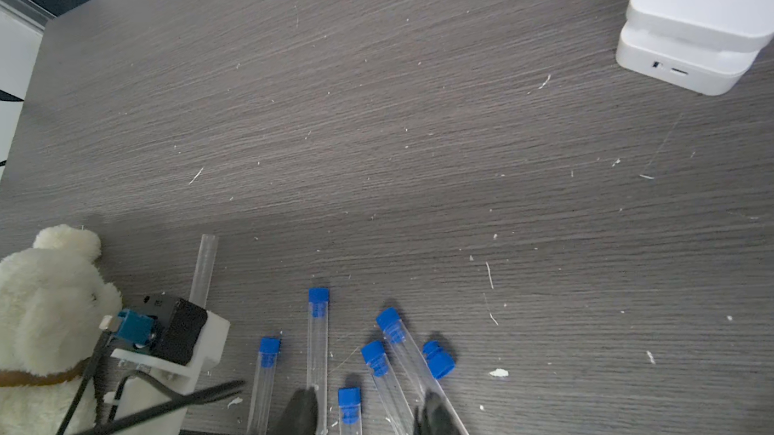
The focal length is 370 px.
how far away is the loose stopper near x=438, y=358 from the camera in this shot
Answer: 9.4 inches.
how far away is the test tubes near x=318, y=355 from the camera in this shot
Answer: 11.1 inches.
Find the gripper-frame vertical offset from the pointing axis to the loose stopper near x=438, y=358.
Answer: Down: 4.1 inches.
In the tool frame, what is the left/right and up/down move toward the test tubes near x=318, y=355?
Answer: Left: 1.9 inches and down: 5.5 inches.
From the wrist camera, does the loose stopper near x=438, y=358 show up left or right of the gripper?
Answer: Right.
